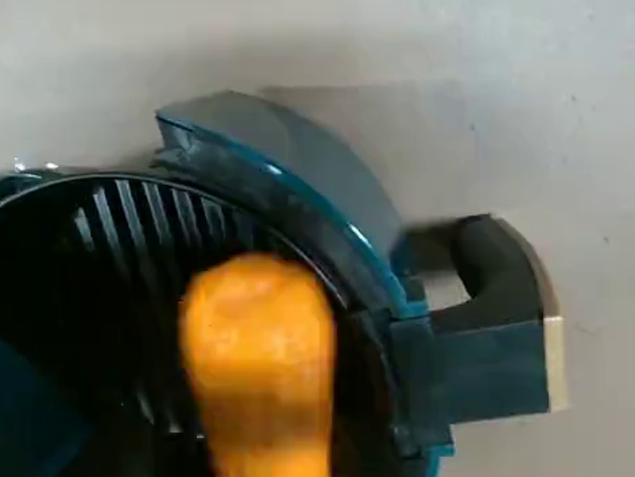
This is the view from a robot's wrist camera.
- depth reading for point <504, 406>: 172 mm
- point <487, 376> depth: 170 mm
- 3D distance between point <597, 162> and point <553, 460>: 183 mm
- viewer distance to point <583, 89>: 253 mm
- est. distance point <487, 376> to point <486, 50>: 156 mm
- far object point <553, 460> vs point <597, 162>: Point <553, 460>
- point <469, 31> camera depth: 249 mm
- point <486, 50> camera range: 251 mm
